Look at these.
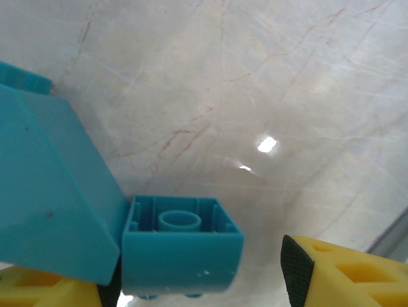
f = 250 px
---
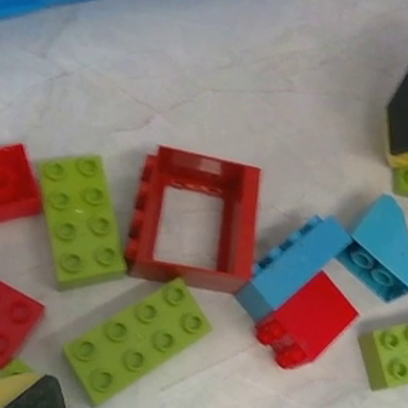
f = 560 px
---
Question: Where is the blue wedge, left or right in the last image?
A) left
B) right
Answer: B)

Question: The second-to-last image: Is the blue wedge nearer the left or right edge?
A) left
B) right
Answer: A)

